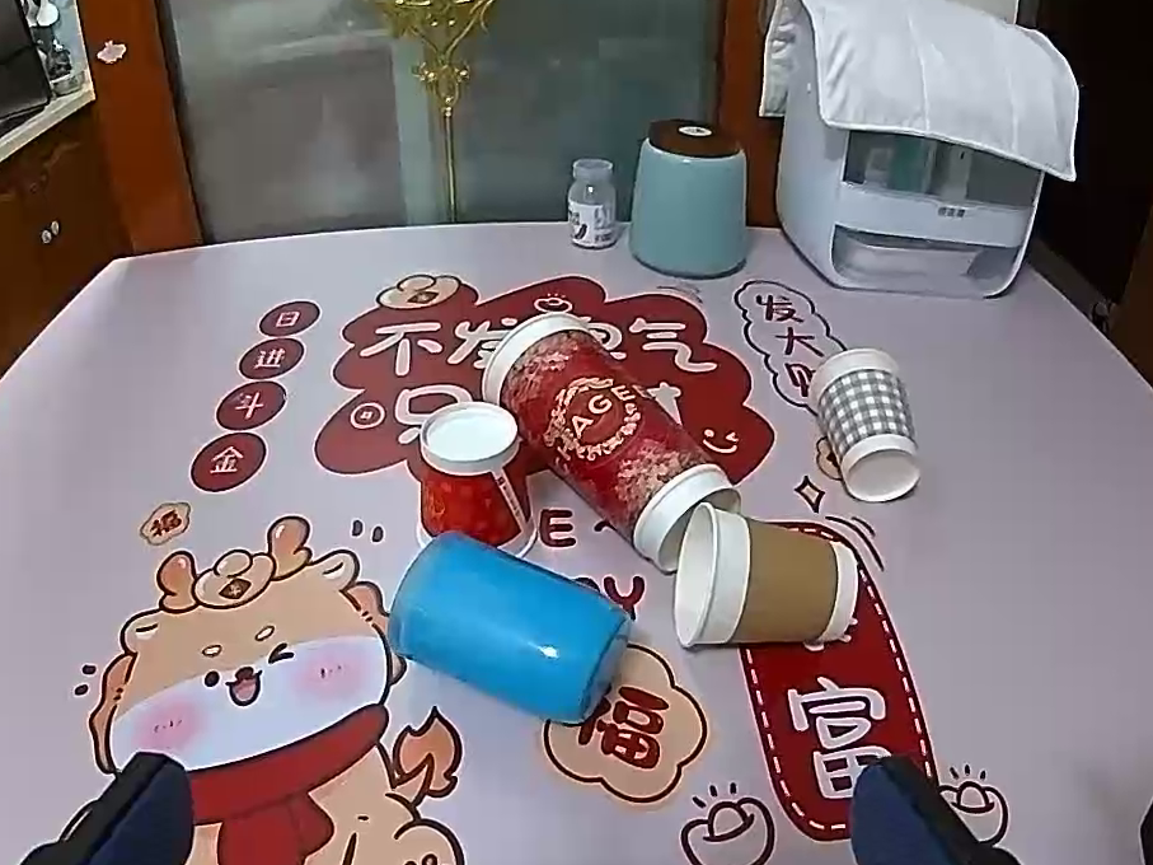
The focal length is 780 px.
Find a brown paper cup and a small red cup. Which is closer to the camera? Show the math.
Brown paper cup: at (754, 581), depth ≈ 36.9 cm
Small red cup: at (470, 490), depth ≈ 41.9 cm
Comparison: 36.9 < 41.9
Closer to the camera: brown paper cup
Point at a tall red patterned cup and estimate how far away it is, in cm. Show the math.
Pixel: (591, 421)
Edges: (563, 478), (650, 395)
Apparent span = √((650 - 563)² + (478 - 395)²) = 120 px
Actual span ≈ 7.0 cm
Distance = focal length × actual span / apparent span = 780 × 7.0 / 120 = 45.5 cm
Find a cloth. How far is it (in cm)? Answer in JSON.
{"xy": [915, 65], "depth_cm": 51.9}
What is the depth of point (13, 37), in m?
1.515
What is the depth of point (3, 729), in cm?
37.6
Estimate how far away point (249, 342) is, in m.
0.652
